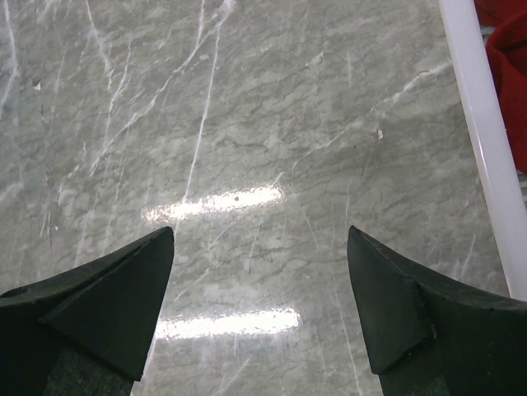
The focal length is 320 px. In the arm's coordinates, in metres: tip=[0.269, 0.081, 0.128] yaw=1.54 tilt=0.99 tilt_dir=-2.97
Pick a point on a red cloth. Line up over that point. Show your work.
Red cloth: at (507, 41)
Spot straight below the gripper: (307, 231)
Error right in the picture ~ 0.135 m
Error up in the picture ~ 0.121 m
Picture right, in the arm's axes = (cos(yaw), sin(yaw)) = (cos(1.54), sin(1.54)) = (0.031, 1.000)
Picture up, in the arm's axes = (-sin(yaw), cos(yaw)) = (-1.000, 0.031)
Move = error right * picture right + error up * picture up = 0.135 * (0.031, 1.000) + 0.121 * (-1.000, 0.031) = (-0.117, 0.139) m
Target = tip + move = (0.269, 0.081) + (-0.117, 0.139) = (0.152, 0.220) m
Distance to move = sqrt((-0.117)**2 + 0.139**2) = 0.182 m
Lined up before the move (within 0.02 m)? 0.182 >= 0.02, so no
